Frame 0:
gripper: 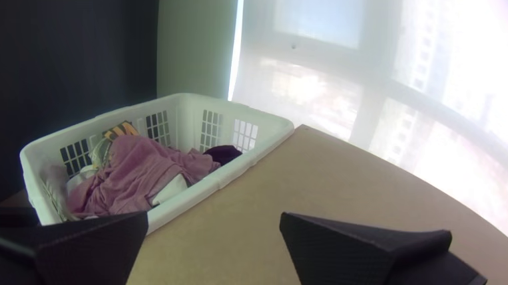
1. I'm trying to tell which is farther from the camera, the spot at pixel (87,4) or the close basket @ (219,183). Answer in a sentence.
I think the spot at pixel (87,4).
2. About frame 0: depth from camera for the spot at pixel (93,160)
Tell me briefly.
396 millimetres or so.
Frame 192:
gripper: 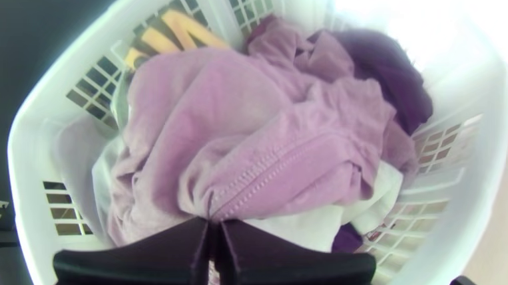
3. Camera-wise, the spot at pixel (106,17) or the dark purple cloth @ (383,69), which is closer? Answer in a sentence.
It looks like the spot at pixel (106,17) is nearer.
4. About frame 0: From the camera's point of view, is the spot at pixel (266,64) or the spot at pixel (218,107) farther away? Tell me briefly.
the spot at pixel (266,64)
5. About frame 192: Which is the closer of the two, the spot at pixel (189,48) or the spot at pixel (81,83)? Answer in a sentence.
It looks like the spot at pixel (189,48) is nearer.
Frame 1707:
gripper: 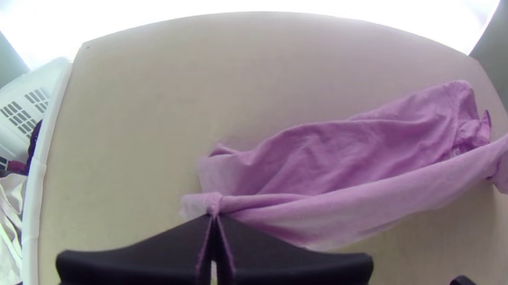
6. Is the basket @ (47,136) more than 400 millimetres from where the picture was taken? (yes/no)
no
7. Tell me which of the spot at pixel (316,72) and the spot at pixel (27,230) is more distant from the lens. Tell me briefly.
the spot at pixel (316,72)
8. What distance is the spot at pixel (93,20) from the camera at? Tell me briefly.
Maybe 471 millimetres.
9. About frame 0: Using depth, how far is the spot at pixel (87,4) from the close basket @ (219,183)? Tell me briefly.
About 1079 millimetres apart.
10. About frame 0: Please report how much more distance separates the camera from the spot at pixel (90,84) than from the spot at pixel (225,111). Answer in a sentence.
I'd say 229 millimetres.
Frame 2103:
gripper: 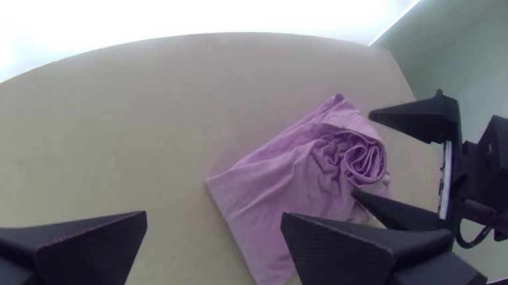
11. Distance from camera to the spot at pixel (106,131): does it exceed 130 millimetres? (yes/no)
yes
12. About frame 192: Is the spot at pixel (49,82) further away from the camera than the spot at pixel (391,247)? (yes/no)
yes
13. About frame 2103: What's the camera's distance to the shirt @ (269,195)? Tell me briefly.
Somewhere near 264 millimetres.
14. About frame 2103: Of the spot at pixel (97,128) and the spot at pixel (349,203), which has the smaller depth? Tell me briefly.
The spot at pixel (97,128), by the look of it.
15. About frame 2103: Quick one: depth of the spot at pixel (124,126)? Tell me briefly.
Depth: 238 millimetres.
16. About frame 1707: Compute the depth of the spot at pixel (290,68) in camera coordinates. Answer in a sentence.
It's roughly 307 millimetres from the lens.
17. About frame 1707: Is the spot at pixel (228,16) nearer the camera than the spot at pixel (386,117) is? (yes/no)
no
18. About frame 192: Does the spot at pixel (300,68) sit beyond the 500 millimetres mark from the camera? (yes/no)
no
